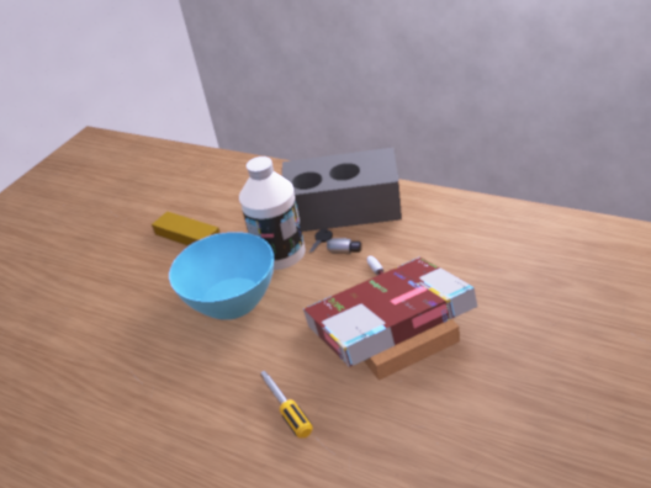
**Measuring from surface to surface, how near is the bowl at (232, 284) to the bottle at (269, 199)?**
0.005 m

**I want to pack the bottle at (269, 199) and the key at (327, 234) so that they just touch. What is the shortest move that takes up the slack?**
0.006 m

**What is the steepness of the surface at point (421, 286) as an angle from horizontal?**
16 degrees

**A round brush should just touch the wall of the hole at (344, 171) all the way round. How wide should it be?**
0.042 m

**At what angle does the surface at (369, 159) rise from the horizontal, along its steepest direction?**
0 degrees

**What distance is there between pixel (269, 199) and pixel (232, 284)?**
0.123 m

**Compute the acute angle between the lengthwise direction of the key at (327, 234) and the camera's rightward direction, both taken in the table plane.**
60 degrees

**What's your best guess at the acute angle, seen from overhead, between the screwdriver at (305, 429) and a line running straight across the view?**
60 degrees

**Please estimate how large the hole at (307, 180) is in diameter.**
0.042 m

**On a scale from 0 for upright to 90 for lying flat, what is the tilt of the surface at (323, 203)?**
0 degrees

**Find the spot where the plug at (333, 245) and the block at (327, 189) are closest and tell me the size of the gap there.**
0.041 m

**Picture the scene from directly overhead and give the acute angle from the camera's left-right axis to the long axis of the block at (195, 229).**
33 degrees

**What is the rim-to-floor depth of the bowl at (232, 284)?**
0.054 m

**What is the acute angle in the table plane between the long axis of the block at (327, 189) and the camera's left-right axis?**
1 degree

